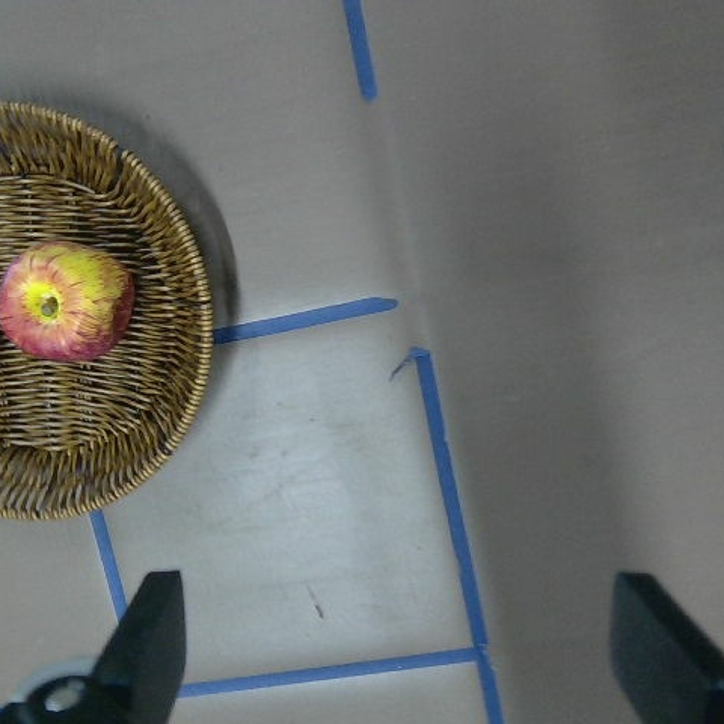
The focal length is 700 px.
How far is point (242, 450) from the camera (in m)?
0.458
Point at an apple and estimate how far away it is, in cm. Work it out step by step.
Pixel: (65, 302)
Opposite edges: (51, 359), (79, 244)
Apparent size = sqrt((79 - 51)^2 + (359 - 244)^2) = 118 px
Physical size ≈ 6.7 cm
Depth = focal length * physical size / apparent size = 700 * 6.7 / 118 = 39.7 cm
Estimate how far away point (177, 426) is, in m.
0.426
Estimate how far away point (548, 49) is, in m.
0.400
